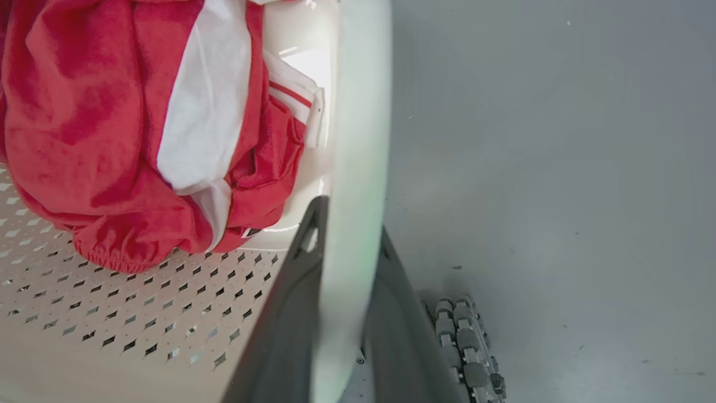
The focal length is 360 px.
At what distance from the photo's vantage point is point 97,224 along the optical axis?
0.673 feet

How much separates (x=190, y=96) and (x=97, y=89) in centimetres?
4.7

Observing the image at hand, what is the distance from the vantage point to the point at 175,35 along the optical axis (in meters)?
0.184

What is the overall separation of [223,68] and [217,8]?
0.111 ft

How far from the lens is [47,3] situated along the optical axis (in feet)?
0.550

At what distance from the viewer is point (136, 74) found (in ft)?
0.593

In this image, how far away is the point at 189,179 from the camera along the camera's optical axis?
20.2 centimetres

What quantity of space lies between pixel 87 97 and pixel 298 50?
12.5cm

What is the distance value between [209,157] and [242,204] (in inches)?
1.54

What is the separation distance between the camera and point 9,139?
187mm

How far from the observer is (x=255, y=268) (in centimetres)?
24.1

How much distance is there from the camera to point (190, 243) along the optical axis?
0.218 metres

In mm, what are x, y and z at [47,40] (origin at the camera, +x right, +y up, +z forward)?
(-162, 84, 168)

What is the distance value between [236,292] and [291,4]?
18.3 centimetres

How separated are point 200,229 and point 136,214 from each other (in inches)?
1.59

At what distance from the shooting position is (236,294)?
8.69 inches

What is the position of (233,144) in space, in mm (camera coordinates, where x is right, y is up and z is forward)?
(-74, 34, 204)

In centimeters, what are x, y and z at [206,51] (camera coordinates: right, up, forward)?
(-8.4, 8.3, 18.8)
